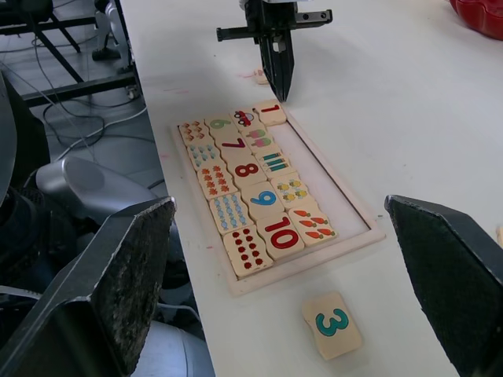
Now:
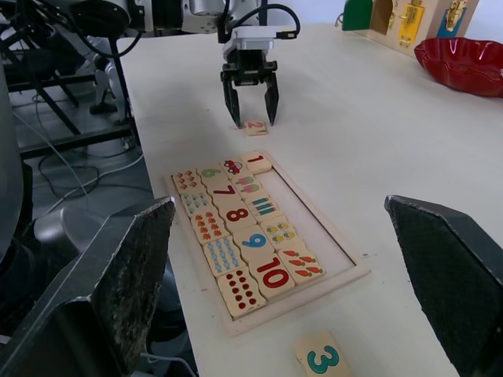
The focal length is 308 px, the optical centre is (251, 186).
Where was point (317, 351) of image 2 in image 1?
[325, 313]
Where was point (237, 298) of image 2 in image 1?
[243, 257]
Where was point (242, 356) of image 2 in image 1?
[248, 317]
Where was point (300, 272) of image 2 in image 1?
[311, 233]
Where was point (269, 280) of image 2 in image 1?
[278, 241]
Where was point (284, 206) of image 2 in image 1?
[297, 163]
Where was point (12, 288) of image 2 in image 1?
[15, 238]
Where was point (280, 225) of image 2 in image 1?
[291, 183]
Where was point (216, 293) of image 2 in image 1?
[221, 251]
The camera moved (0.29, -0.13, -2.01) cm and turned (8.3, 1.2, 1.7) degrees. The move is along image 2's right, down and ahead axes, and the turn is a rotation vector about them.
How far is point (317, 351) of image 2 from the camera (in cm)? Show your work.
Match in image 1: (325, 313)
Lens distortion: small
Corrected for the turn = (325, 313) rotated by (-8.3, -1.2, -1.7) degrees = (328, 366)
Shift in y = 366 - 351 = 15 px
Pixels from centre = 366 - 186 = 180 px
Depth = (focal length × move down - pixels from centre × move ahead) / shift = (308 × (-0.13) - 180 × (-2.01)) / 15 = (-40.04 - (-361.8)) / 15 = 321.76 / 15 = 21.5 cm
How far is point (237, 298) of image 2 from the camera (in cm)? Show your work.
Match in image 1: (243, 257)
Lens distortion: small
Corrected for the turn = (243, 257) rotated by (-8.3, -1.2, -1.7) degrees = (239, 306)
Shift in y = 306 - 298 = 8 px, too small to triangulate
Depth ≈ 23.3 cm
